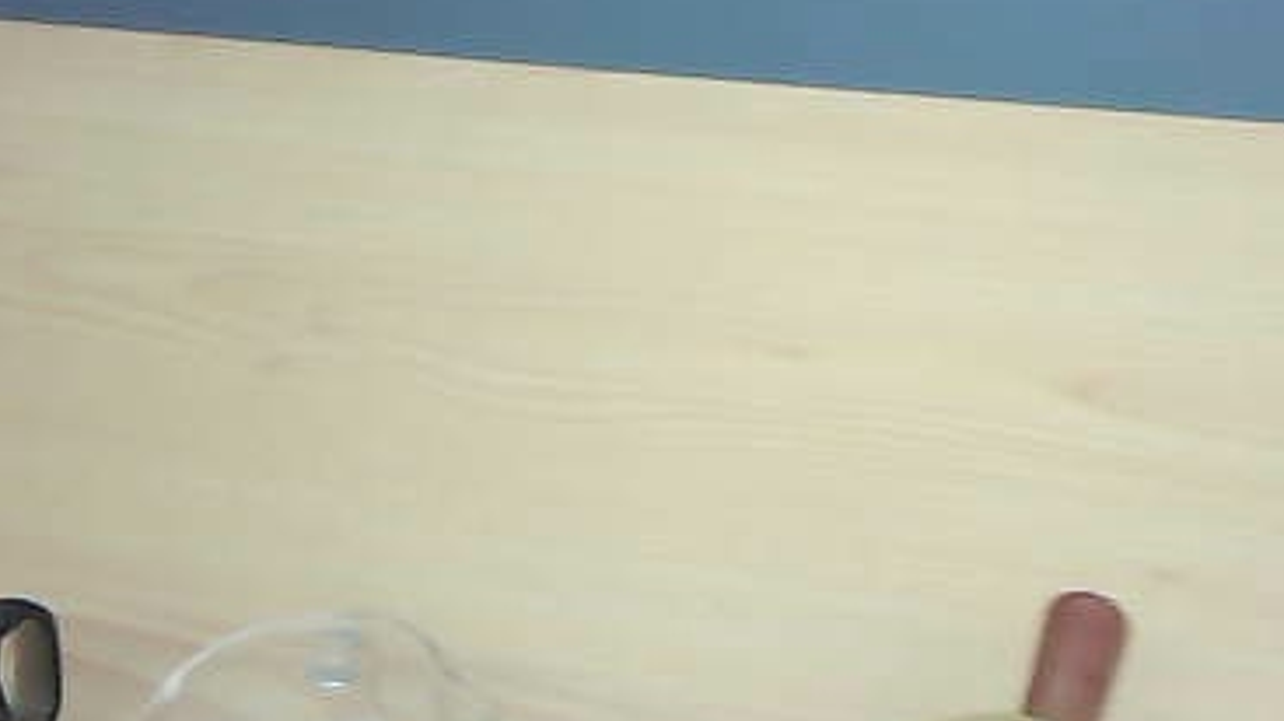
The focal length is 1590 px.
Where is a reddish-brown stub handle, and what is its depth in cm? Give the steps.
Pixel: (1072, 684)
Opposite edges: (1026, 683), (1107, 704)
Size in the image = √((1107 - 1026)² + (704 - 683)²) = 84 px
Real size ≈ 1.7 cm
Depth = focal length · real size / size in the image = 1590 · 1.7 / 84 = 32.2 cm
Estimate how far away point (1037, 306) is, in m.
0.526
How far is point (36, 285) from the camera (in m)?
0.555
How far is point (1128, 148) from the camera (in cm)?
61.6
